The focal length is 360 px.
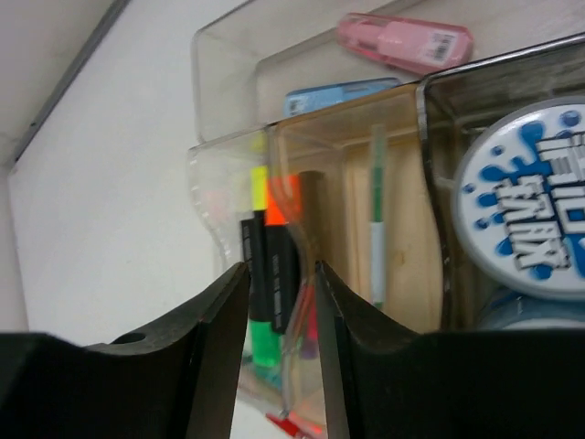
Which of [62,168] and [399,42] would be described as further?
[62,168]

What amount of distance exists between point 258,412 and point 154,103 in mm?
319

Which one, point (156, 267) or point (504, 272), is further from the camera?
point (156, 267)

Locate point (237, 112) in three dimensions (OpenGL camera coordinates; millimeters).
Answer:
(-48, 93, -305)

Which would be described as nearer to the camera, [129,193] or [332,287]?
[332,287]

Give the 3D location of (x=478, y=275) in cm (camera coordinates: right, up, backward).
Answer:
(9.8, -2.8, -19.0)

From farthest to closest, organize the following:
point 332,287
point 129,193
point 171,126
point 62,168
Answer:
1. point 62,168
2. point 129,193
3. point 171,126
4. point 332,287

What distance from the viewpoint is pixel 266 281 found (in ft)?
0.820

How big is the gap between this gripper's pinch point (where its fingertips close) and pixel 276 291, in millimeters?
93

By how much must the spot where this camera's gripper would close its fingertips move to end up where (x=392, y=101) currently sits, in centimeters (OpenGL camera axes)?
(4.9, 7.3, -1.2)

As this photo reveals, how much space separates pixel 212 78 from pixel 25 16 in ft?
0.939

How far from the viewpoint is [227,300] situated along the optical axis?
100 millimetres

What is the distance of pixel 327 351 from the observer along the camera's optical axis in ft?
0.283

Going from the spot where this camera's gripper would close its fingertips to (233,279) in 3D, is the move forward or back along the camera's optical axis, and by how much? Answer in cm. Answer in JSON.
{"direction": "back", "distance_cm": 2.9}

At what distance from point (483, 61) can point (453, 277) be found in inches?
3.47

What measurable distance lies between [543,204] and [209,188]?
0.856 feet

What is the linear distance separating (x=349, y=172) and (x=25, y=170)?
655 mm

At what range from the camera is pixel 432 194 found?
0.149 meters

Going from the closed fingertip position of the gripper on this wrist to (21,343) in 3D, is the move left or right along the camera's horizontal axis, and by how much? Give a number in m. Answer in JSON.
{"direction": "left", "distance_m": 0.021}

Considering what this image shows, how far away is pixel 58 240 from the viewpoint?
55.1 cm

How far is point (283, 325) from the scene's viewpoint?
23.6 cm

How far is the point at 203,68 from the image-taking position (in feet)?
1.078

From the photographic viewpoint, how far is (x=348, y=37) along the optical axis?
226 mm

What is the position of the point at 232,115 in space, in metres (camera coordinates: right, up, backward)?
(-0.053, 0.091, -0.309)

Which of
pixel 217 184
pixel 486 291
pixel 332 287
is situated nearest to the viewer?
pixel 332 287

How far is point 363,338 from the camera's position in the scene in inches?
2.78

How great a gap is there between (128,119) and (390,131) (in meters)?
0.325
